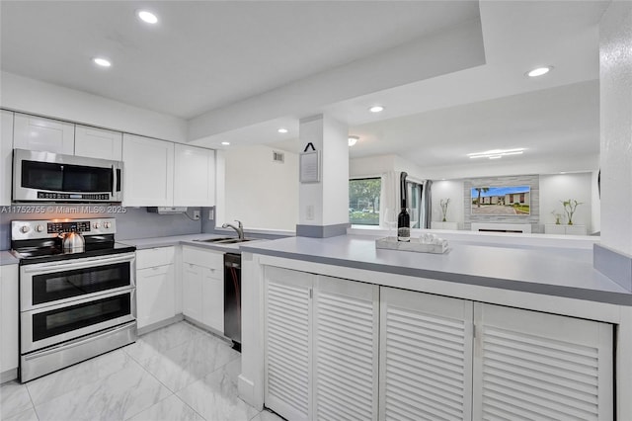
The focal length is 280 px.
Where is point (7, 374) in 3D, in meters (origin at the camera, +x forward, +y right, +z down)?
(2.01, -2.23, 1.18)

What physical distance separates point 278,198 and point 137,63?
3.30m

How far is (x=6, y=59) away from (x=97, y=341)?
88.9 inches

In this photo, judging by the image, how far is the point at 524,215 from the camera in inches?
252

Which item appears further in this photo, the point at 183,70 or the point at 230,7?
the point at 183,70

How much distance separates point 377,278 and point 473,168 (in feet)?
21.8

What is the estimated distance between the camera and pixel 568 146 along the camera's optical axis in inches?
188

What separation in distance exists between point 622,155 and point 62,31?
9.31 ft

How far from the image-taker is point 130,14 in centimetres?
155

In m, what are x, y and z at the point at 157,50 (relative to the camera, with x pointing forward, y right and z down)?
(1.90, -1.08, -1.09)

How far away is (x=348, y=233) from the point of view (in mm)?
2654

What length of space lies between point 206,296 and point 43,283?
4.04ft

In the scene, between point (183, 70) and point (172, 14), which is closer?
point (172, 14)

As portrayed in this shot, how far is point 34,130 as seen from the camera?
2.34m

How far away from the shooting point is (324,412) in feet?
4.91

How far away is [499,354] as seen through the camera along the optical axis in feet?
3.42

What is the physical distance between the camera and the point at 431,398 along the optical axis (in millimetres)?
1181

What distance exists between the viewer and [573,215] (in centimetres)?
589

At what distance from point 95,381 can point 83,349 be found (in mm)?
416

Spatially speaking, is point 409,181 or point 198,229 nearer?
point 198,229

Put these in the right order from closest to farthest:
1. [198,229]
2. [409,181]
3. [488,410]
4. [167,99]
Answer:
[488,410] < [167,99] < [198,229] < [409,181]

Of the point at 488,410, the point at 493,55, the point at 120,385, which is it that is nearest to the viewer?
the point at 488,410

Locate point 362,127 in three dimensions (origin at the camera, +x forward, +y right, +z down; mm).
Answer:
(3707, 625, -1099)
